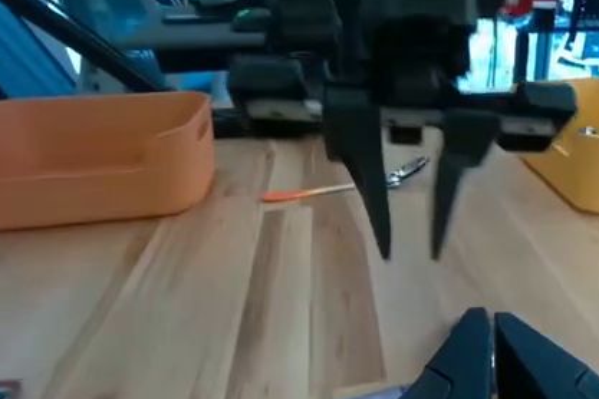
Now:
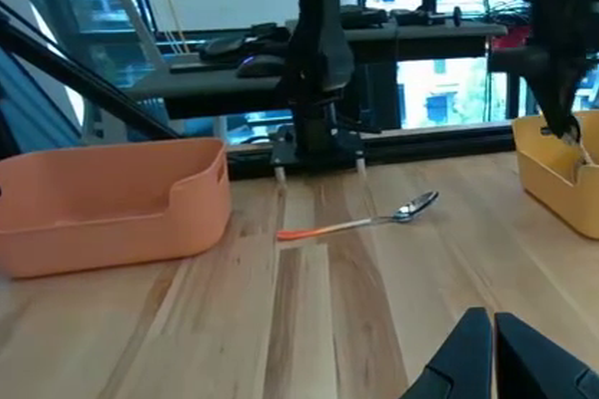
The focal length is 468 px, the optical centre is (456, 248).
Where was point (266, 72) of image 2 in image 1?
[260, 26]
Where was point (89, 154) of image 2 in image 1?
[70, 104]
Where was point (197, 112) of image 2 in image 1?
[190, 67]
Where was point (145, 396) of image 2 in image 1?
[112, 357]
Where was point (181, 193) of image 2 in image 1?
[160, 148]
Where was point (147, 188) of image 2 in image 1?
[128, 143]
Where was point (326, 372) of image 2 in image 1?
[299, 339]
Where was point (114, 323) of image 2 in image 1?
[86, 281]
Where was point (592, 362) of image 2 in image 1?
[574, 340]
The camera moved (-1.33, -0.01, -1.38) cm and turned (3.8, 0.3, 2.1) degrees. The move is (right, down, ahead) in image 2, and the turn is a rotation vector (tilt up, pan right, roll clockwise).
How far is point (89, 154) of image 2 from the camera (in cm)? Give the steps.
Match in image 1: (70, 104)
Lens distortion: too large to triangulate
Depth ≈ 47.7 cm
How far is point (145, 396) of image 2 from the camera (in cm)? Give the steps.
Match in image 1: (112, 357)
Lens distortion: small
With the camera's turn undone = (112, 357) rotated by (-3.8, -0.3, -2.1) degrees = (107, 404)
Disparity in x = 107 - 145 = -38 px
Pixels from centre = 107 - 456 = -349 px
Depth = (focal length * move right - pixels from centre * move ahead) / disparity = (468 * (-1.33) - (-349) * (-1.38)) / (-38) = (-622.44 - 481.62) / (-38) = -1104.06 / (-38) = 29.1 cm
